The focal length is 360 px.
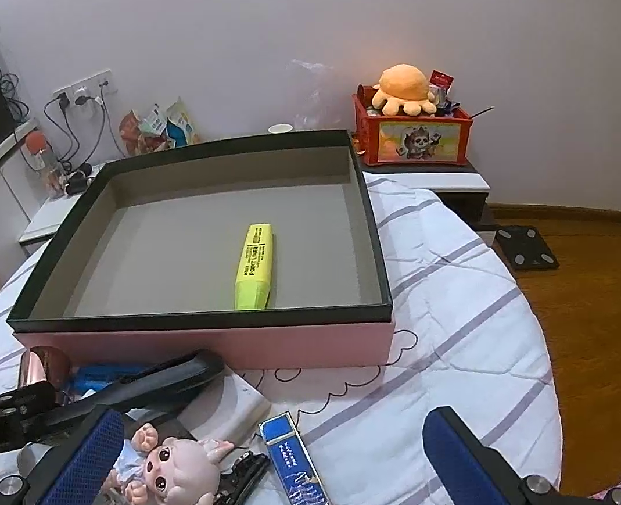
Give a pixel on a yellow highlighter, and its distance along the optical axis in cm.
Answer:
(254,264), 27.8 cm

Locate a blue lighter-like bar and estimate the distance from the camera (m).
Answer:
(302, 482), 0.161 m

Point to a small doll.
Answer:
[172,471]

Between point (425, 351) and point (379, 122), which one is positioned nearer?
point (425, 351)

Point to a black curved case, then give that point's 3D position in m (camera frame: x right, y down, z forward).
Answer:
(155, 381), at (-0.084, 0.069, 0.173)

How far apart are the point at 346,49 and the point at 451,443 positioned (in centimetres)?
115.6

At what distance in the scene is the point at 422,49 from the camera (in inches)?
39.41

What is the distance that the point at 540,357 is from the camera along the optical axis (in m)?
0.220

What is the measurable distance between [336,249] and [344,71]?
951mm

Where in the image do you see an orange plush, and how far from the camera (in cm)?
(402, 88), 93.2 cm

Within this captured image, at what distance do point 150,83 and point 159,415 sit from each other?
3.786ft

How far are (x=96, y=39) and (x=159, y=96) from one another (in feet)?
1.047

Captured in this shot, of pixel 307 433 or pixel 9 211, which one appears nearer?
pixel 307 433

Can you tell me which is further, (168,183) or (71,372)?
(168,183)

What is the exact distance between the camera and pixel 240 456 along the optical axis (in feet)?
0.614

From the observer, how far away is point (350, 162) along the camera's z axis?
1.225 ft

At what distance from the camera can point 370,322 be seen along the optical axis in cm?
19.9

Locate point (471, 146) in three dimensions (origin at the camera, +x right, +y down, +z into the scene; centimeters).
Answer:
(62.3, -42.6, 125.2)

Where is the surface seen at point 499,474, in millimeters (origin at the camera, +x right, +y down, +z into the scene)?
(48, 51, 66)

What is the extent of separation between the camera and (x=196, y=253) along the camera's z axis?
31.8 centimetres

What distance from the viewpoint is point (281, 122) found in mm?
1161

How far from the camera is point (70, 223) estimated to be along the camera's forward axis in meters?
0.300
